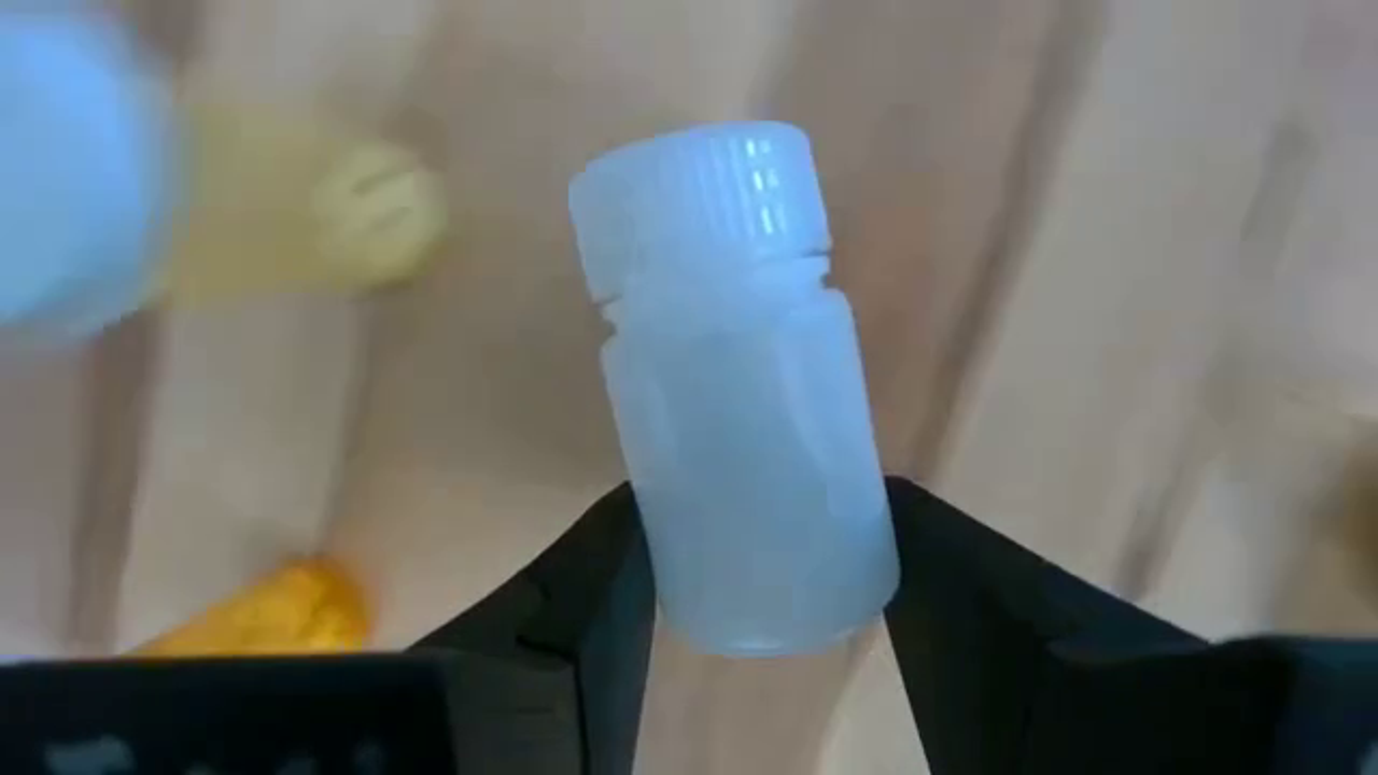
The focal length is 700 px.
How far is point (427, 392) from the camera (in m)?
0.119
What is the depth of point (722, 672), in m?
0.120
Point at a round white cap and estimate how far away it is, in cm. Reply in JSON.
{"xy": [696, 205], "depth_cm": 8.1}
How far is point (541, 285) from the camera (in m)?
0.113
